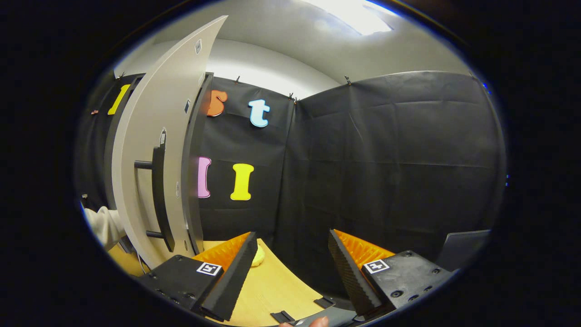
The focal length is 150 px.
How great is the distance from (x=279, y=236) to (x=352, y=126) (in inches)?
43.09

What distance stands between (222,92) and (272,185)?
0.900m

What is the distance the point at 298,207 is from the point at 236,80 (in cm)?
121.5

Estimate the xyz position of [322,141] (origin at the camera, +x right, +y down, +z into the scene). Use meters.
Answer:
(0.193, -0.181, 0.888)

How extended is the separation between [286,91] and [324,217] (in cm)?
126.0

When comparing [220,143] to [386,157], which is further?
[220,143]

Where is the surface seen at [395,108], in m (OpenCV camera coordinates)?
(0.505, -0.323, 0.523)

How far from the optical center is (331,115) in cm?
84.3

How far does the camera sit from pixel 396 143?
0.527 meters

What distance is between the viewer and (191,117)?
346 millimetres

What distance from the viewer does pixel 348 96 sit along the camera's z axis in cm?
74.3

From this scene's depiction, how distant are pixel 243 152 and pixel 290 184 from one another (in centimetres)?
43.9

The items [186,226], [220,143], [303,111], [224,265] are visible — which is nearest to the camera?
[224,265]

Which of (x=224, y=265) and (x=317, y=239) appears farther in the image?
(x=317, y=239)

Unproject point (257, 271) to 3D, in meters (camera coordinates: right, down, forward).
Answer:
(-0.159, 0.555, 0.501)

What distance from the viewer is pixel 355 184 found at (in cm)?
67.8

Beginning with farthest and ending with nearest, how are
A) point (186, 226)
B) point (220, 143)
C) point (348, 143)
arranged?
1. point (220, 143)
2. point (348, 143)
3. point (186, 226)

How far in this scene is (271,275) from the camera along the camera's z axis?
0.482 m

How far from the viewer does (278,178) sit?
117.1 cm

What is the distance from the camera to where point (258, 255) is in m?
0.577

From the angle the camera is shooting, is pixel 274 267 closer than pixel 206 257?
No

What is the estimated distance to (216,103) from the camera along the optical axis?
32.96 inches

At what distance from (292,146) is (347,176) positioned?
21.65 inches
